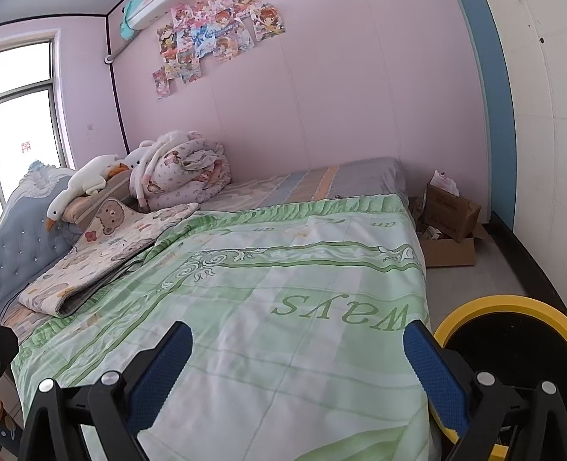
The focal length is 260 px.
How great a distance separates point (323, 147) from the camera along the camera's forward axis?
5.369ft

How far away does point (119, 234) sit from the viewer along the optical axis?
125.6 centimetres

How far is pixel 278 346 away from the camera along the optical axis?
13.52 inches

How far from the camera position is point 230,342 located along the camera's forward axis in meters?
0.37

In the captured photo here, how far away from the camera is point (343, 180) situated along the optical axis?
47.62 inches

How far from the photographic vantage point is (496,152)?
1093mm

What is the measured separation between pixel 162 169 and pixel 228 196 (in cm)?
45.5

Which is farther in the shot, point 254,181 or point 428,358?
point 254,181

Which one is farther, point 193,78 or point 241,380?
point 193,78

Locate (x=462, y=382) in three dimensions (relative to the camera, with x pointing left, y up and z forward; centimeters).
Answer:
(-5.6, -4.7, 5.8)

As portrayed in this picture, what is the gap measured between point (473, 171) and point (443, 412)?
1.74m

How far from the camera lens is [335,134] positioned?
1574 mm

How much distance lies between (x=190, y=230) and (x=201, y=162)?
678 mm

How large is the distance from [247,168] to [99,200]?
1089mm

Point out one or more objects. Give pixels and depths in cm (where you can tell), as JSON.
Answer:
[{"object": "green bedspread", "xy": [280, 312], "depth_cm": 41.8}, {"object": "white wardrobe", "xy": [562, 141]}, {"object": "brown cardboard box", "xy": [451, 216], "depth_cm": 119.1}]

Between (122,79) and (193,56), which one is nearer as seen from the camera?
(193,56)

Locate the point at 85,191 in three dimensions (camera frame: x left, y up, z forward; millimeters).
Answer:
(1389, 298, 1436)

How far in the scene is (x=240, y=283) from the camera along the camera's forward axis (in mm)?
550
